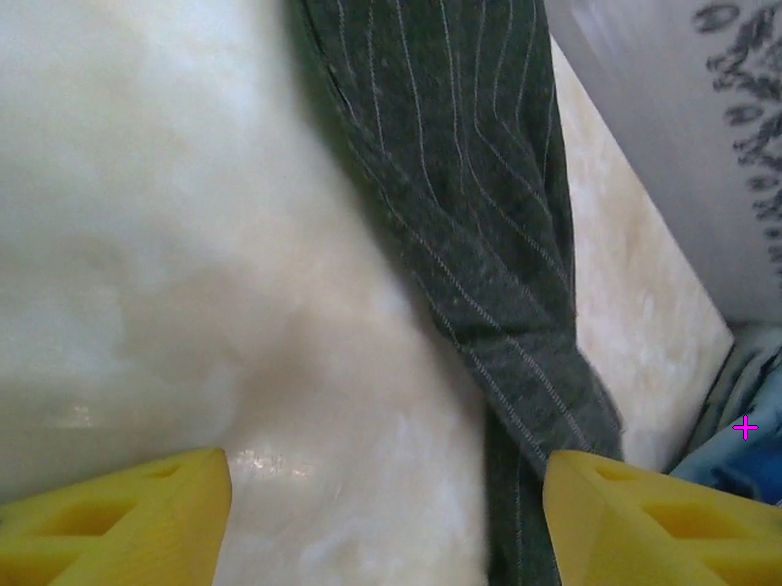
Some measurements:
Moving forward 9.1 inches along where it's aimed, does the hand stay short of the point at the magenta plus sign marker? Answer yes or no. no
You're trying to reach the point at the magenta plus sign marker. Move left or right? right
